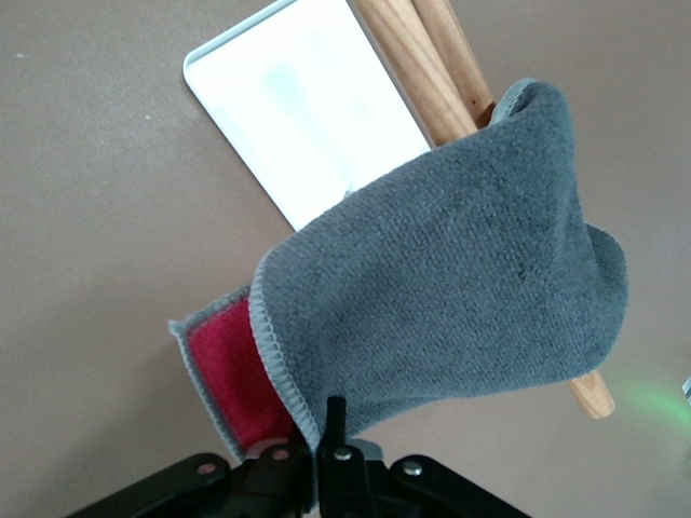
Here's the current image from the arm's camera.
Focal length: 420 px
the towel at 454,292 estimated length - 145 millimetres
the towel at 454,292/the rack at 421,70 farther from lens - The rack
